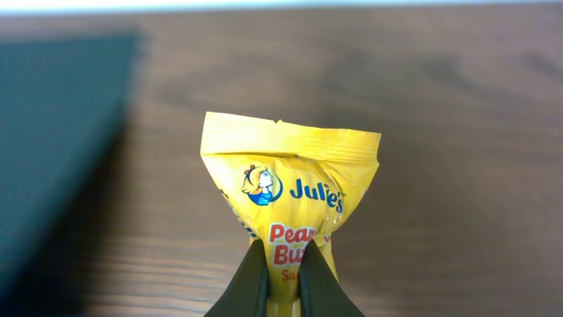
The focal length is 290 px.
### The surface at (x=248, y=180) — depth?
8.5 centimetres.

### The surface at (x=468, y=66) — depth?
24.0 centimetres.

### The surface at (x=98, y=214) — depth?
21.2 centimetres.

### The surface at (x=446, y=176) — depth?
20.7 centimetres.

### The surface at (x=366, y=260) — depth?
19.0 centimetres.

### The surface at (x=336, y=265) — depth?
19.0 centimetres.

